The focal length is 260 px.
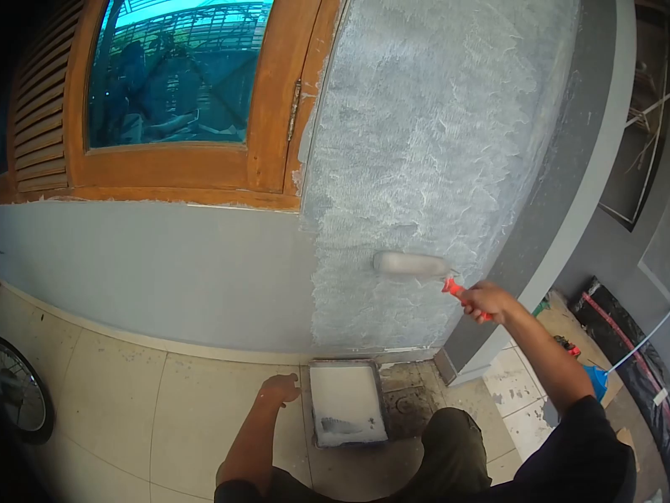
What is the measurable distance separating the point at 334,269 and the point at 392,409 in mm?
623

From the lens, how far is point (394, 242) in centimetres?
69.4

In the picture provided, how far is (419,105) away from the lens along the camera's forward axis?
1.579ft

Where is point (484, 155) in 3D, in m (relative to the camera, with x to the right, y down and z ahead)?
(0.384, -0.253, 0.556)

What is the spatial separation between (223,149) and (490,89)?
0.64 metres

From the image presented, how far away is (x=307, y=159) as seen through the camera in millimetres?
545

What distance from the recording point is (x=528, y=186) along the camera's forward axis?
2.001 feet

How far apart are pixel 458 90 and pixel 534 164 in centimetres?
35.5

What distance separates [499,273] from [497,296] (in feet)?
1.52

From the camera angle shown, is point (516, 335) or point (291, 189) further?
point (291, 189)

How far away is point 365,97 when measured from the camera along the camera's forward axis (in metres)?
0.47

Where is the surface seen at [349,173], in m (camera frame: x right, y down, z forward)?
(0.031, -0.178, 0.570)

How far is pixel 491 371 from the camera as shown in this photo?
3.429ft

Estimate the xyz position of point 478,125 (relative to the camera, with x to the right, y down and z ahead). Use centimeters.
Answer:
(34.5, -31.5, 50.6)

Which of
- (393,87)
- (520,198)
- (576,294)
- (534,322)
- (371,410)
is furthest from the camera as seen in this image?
(576,294)

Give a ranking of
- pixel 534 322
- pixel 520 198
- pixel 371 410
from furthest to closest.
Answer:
pixel 371 410
pixel 520 198
pixel 534 322

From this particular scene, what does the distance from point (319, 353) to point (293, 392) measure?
429mm

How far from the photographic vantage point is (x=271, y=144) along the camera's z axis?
0.52 m

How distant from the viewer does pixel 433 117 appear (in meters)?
0.50

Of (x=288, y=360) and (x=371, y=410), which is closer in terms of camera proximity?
(x=371, y=410)

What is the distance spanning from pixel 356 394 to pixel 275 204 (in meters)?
0.73

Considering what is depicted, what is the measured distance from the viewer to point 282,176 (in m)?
0.56

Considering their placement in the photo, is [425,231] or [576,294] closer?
[425,231]
